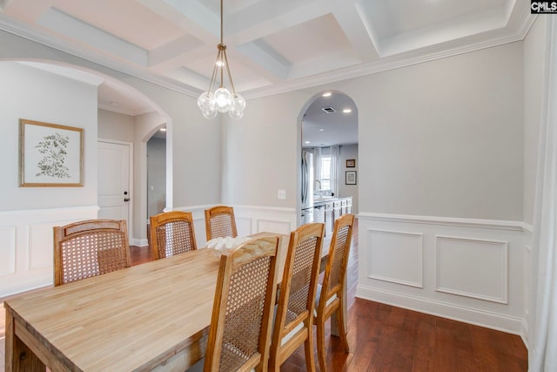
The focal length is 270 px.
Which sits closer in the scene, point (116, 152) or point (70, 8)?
point (70, 8)

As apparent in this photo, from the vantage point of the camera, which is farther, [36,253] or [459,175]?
[36,253]

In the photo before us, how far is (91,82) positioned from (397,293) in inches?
183

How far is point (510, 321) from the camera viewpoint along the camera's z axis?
2338mm

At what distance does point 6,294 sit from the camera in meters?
3.03

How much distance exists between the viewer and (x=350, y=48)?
2873 mm

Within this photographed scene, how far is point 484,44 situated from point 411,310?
8.57 feet

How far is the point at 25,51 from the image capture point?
2225 mm

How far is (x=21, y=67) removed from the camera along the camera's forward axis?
3.10m

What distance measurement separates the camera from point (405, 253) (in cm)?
281

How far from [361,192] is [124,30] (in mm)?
2916

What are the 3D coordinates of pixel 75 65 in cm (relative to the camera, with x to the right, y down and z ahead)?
(-194, -115, 255)

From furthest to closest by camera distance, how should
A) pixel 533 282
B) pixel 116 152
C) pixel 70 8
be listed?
pixel 116 152, pixel 70 8, pixel 533 282

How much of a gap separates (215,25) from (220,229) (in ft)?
5.91

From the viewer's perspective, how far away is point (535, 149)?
2012 millimetres

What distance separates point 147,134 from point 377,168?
427cm

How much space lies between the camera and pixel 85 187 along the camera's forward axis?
369 centimetres

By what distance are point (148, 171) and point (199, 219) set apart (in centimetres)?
320

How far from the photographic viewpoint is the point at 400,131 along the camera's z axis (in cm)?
282

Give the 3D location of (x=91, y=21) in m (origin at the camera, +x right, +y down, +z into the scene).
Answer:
(-1.65, -1.45, 2.36)

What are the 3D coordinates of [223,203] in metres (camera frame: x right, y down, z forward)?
(-0.86, 0.27, 4.16)

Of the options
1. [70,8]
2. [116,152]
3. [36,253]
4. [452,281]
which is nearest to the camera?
[70,8]

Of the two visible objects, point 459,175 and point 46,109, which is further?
point 46,109
